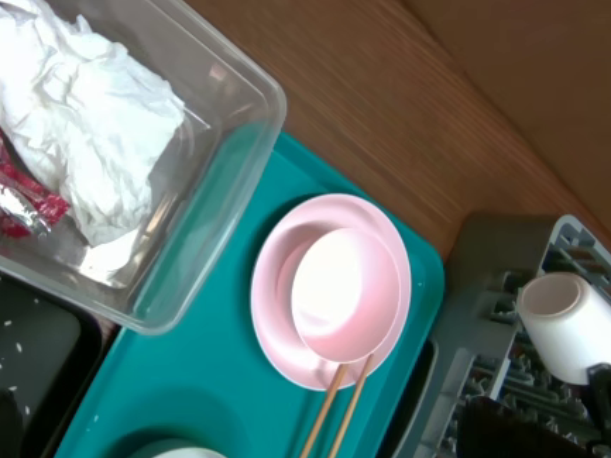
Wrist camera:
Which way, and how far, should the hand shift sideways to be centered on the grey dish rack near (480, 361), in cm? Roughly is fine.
24 cm right.

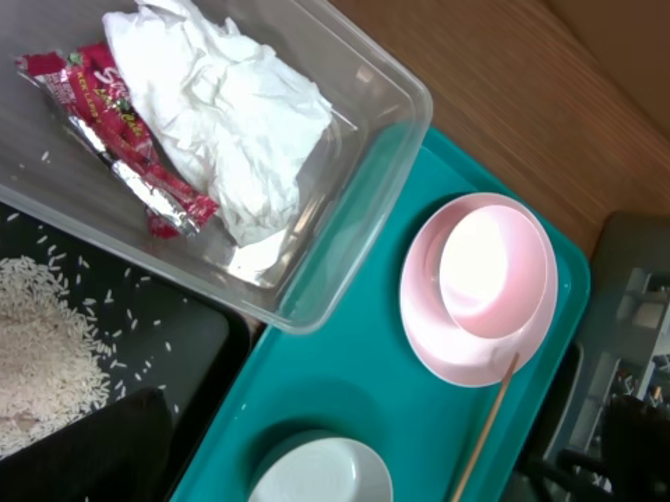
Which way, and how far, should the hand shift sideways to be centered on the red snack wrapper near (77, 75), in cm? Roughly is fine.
19 cm left.

